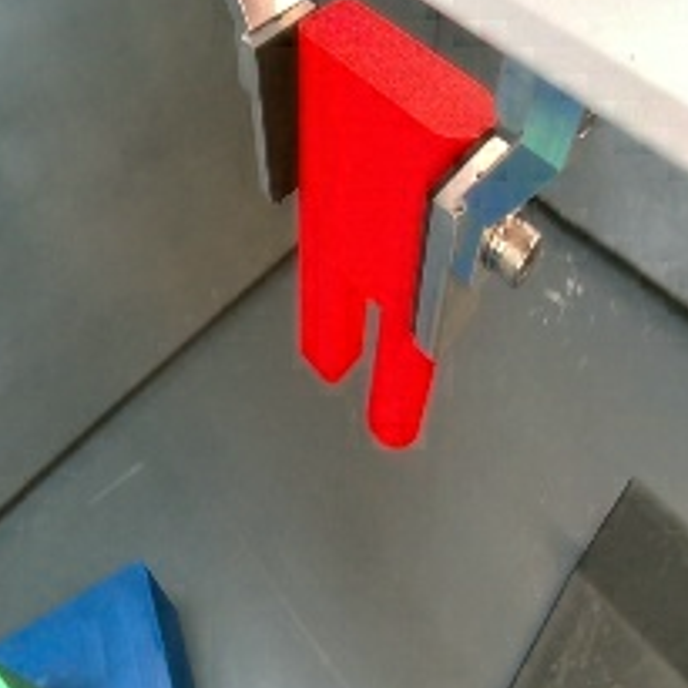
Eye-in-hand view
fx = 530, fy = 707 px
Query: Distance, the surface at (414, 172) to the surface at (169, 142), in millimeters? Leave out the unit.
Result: 209
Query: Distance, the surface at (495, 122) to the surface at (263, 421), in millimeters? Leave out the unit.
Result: 198
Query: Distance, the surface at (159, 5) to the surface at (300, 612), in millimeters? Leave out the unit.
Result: 245
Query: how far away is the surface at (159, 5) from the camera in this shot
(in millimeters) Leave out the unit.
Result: 277
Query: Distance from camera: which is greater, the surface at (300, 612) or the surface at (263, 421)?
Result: surface at (263, 421)
